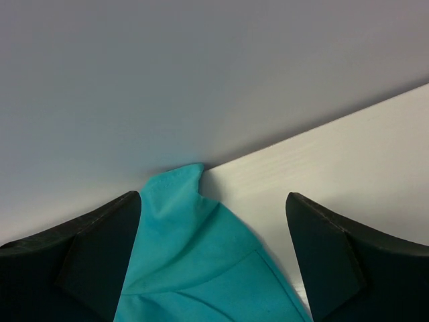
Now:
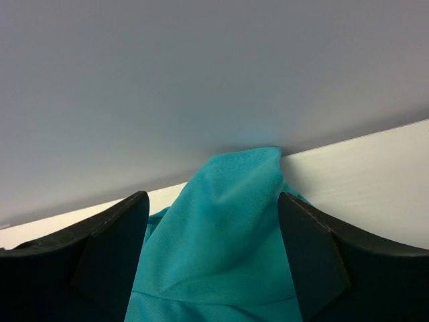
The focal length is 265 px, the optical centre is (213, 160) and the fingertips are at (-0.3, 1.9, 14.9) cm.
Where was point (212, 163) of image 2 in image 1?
[150, 183]
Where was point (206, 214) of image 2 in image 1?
[150, 226]
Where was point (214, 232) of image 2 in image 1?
[158, 239]
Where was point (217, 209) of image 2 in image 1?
[159, 221]
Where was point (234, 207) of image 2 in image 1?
[171, 218]
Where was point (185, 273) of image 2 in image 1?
[140, 272]
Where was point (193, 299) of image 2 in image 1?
[148, 290]
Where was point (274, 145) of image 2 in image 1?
[196, 162]
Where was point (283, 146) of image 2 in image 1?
[203, 162]
